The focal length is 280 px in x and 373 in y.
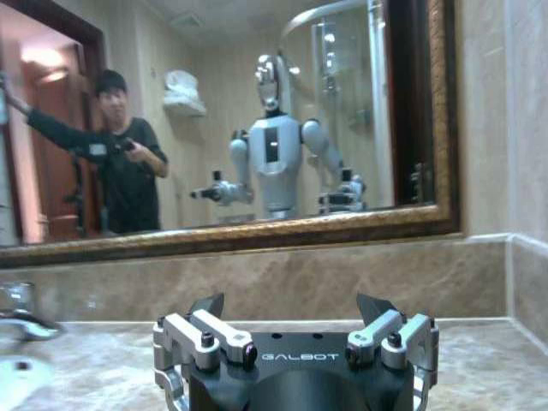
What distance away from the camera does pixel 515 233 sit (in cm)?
50.2

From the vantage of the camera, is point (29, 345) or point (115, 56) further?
point (115, 56)

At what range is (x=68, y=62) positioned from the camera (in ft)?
7.87

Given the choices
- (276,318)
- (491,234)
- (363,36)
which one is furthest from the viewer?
(363,36)

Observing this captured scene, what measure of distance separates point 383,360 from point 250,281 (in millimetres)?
553

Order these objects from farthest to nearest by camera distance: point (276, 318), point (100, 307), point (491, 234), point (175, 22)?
point (175, 22) > point (100, 307) > point (276, 318) > point (491, 234)

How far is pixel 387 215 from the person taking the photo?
1.865 ft

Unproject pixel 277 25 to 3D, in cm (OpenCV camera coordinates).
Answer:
(1.8, -152.7, 301.9)

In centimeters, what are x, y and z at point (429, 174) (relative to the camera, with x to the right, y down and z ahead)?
(31.5, -5.9, 56.9)

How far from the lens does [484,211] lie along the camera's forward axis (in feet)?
1.72

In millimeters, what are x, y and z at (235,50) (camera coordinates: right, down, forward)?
(-466, -1398, 3210)

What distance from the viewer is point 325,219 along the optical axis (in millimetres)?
601

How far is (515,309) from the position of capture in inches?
20.16

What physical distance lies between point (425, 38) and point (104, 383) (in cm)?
79.4

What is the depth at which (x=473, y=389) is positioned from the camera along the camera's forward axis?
373 mm

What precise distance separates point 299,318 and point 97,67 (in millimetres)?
2585

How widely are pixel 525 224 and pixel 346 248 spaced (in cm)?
30.6

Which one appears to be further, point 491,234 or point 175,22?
point 175,22

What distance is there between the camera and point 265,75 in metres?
1.45

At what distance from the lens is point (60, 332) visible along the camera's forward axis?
2.458 feet

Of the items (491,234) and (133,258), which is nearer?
(491,234)

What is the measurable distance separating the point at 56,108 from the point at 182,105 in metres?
1.06

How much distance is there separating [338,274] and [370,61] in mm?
2077
